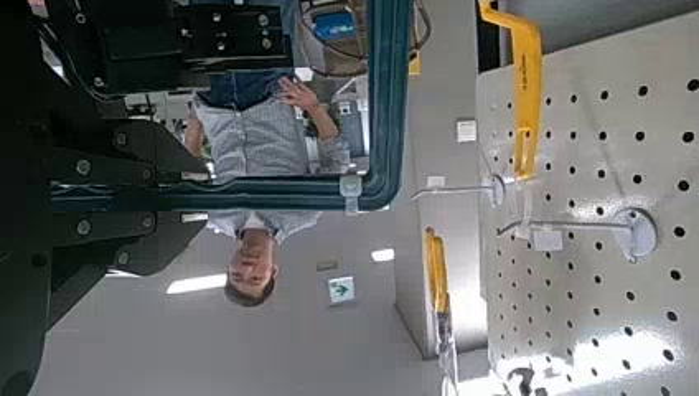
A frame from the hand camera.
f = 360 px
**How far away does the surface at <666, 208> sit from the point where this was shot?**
0.22 m.

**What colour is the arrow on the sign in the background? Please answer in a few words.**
The arrow is green.

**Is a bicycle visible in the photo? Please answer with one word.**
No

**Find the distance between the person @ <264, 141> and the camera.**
1.34 m.

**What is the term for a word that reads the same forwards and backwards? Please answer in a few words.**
A palindrome

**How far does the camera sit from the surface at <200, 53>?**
0.19 m.

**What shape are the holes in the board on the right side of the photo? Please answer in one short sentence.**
The holes in the board are round.

